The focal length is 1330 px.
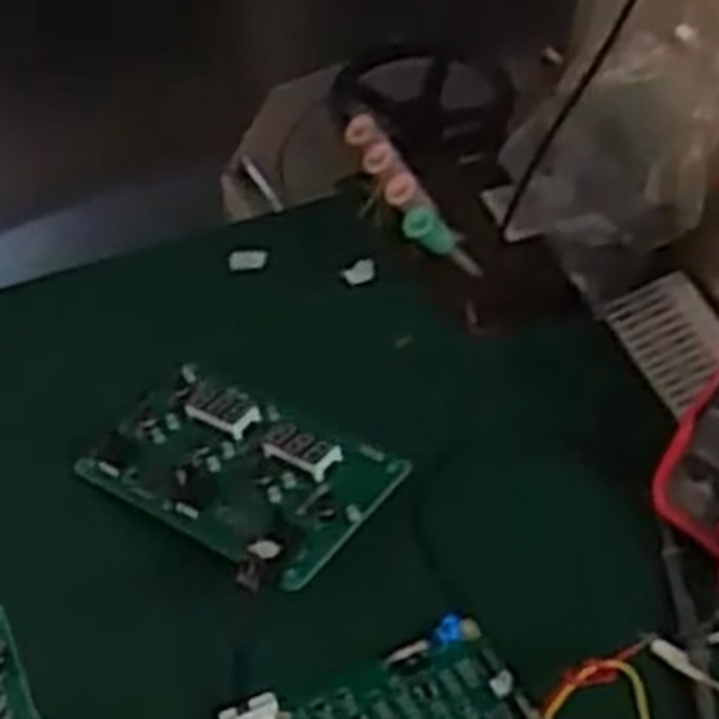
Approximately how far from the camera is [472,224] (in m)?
0.85

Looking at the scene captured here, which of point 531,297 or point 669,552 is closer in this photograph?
point 669,552

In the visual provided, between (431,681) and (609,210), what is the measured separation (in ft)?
0.97

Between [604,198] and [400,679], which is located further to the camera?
[604,198]

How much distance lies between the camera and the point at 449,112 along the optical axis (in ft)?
3.90

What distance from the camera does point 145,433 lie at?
0.74 metres

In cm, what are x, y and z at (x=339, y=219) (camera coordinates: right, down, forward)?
(-1.4, -8.9, 86.0)

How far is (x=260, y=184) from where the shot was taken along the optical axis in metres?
1.21

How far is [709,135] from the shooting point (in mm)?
728

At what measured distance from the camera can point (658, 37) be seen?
775mm

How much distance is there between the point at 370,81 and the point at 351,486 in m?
0.64

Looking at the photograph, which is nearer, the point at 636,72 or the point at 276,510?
the point at 276,510

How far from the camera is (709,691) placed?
580 millimetres

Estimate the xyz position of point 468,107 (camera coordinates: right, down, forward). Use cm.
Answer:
(9.2, -21.6, 118.5)

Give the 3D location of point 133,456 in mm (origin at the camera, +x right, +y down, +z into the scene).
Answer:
(-127, 54, 734)

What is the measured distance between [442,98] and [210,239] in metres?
0.41

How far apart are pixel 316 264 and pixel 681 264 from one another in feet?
0.72

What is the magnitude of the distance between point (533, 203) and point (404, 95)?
44.9 cm

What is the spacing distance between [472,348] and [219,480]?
0.583ft

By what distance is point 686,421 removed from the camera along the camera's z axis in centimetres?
66.8

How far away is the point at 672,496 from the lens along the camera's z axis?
67.0cm
